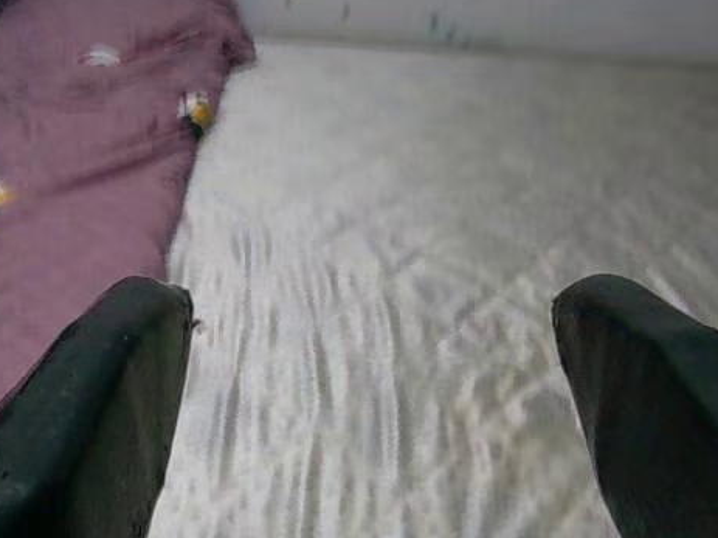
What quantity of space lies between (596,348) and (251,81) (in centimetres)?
106.2

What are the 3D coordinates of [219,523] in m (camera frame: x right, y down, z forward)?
(-0.099, 0.179, 0.441)

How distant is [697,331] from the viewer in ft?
0.258

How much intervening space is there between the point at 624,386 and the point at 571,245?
70.9 centimetres

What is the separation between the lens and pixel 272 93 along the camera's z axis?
104.1cm

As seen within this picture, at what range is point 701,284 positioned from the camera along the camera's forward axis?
719 mm

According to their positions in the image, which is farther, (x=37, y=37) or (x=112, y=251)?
(x=37, y=37)

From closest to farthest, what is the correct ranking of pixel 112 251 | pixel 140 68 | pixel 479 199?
pixel 112 251 < pixel 479 199 < pixel 140 68

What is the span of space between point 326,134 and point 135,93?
0.284 meters

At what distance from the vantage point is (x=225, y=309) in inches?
24.26

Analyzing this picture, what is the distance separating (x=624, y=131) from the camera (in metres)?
1.040

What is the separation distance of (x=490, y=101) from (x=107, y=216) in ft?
2.259

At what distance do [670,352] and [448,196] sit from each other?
76.1cm

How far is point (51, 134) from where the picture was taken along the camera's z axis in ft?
2.660

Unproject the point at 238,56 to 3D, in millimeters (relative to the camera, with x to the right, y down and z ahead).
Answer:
(-214, -376, 1093)

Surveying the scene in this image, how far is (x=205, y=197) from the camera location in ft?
2.536

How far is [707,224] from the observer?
826 mm

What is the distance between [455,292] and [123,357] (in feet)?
2.006

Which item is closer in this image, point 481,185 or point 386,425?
point 386,425

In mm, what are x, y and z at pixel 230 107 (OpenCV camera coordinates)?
(-205, -256, 983)

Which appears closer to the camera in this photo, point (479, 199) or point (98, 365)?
point (98, 365)

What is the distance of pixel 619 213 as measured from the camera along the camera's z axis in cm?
82.7

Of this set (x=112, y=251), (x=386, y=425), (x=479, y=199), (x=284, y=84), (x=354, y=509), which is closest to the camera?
(x=354, y=509)
